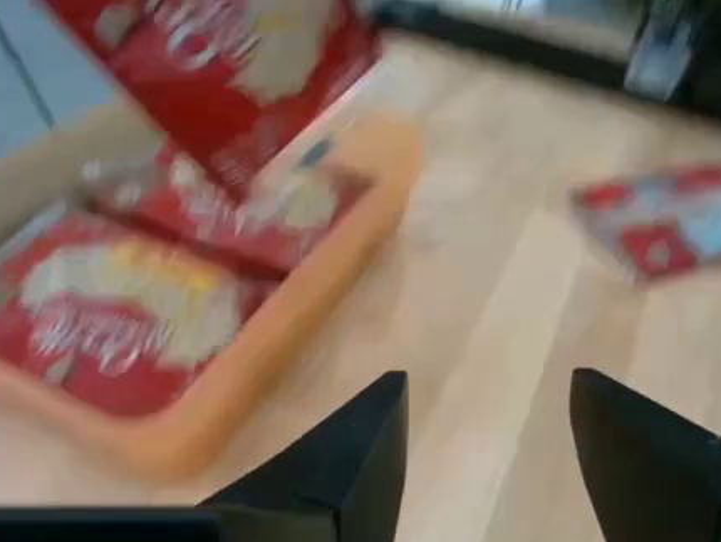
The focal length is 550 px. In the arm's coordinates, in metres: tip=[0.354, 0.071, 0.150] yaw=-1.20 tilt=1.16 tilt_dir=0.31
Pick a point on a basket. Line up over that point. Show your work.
Basket: pixel (237, 400)
Where the gripper would land: below the image
Gap right in the image ≈ -0.090 m
Gap up in the image ≈ 0.088 m
Image right, in the arm's axes = (cos(yaw), sin(yaw)) = (cos(-1.20), sin(-1.20)) = (0.362, -0.932)
Image up, in the arm's axes = (-sin(yaw), cos(yaw)) = (0.932, 0.362)
Move = gap right · image right + gap up · image up = -0.090 · (0.362, -0.932) + 0.088 · (0.932, 0.362) = (0.049, 0.116) m
Goal = tip + move = (0.354, 0.071) + (0.049, 0.116) = (0.403, 0.187) m
Length of the move = √(0.049² + 0.116²) = 0.126 m
Already lined up (within 0.02 m)? 0.126 ≥ 0.02, so no
